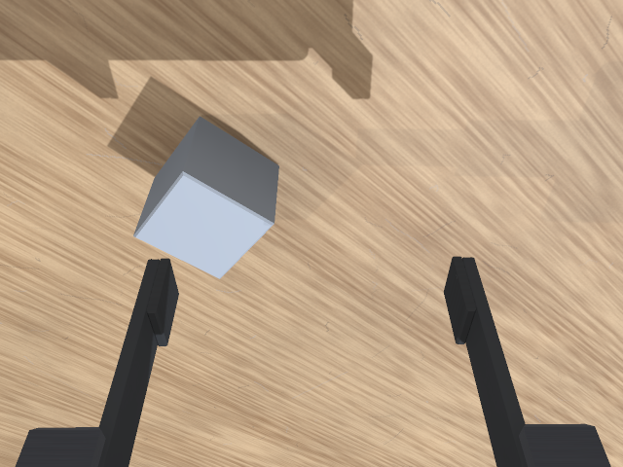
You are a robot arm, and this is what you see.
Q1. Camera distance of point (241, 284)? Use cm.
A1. around 23.1 centimetres

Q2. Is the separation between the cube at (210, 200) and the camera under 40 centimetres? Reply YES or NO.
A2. YES

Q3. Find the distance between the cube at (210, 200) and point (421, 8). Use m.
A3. around 0.081 metres

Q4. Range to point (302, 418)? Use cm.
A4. around 30.5 centimetres

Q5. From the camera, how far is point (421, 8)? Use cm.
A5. around 15.3 centimetres

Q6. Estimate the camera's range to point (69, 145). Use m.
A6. around 0.184 metres

